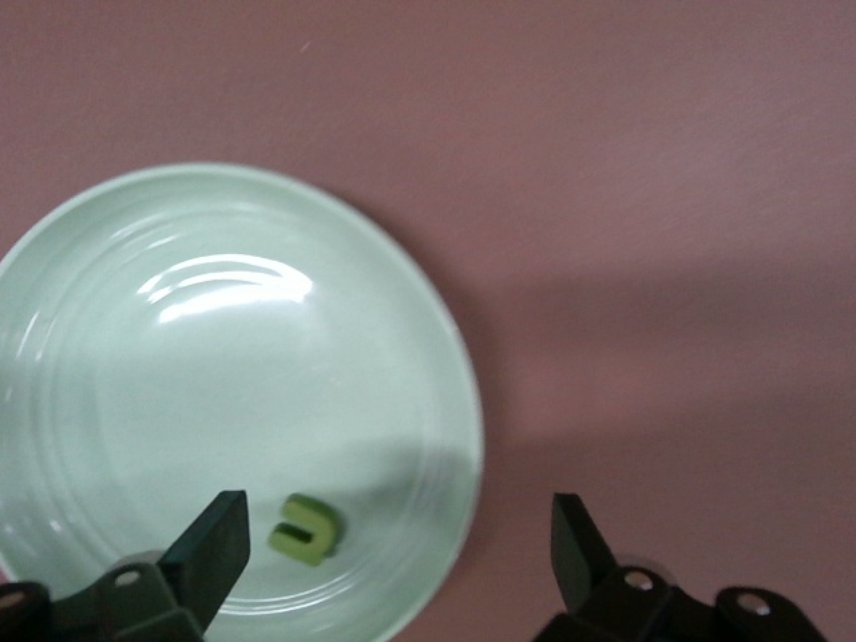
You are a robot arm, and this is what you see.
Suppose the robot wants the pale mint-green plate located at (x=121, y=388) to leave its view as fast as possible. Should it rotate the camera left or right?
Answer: right
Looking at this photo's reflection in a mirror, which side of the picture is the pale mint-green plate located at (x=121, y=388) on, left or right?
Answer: right
